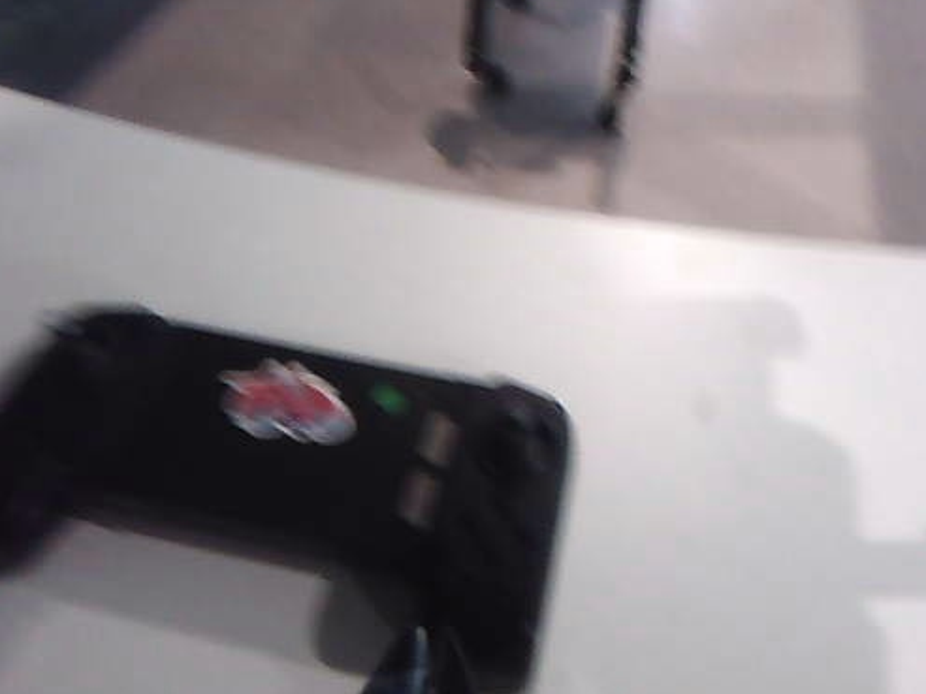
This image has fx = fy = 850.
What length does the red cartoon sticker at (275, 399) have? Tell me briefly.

That's around 1.8in.

